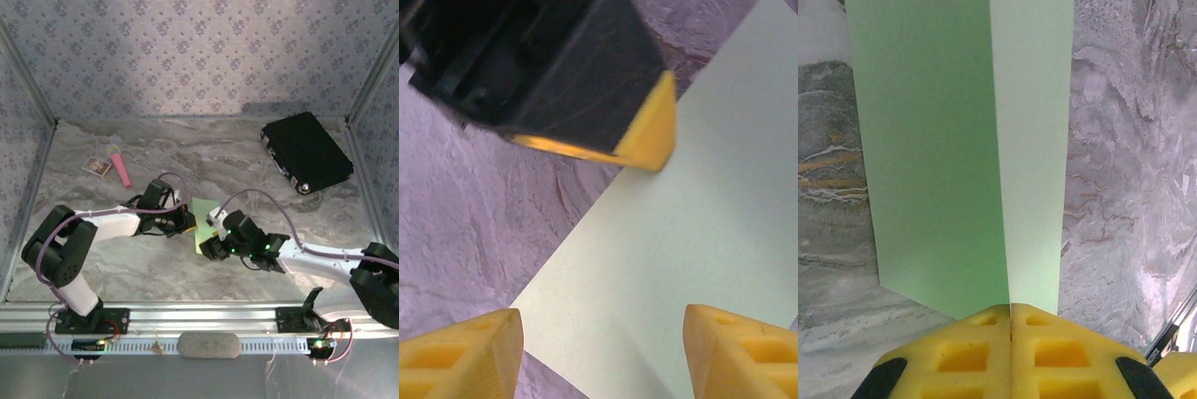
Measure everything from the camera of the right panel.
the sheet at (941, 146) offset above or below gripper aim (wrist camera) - 49 mm up
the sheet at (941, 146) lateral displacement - 16 mm to the left
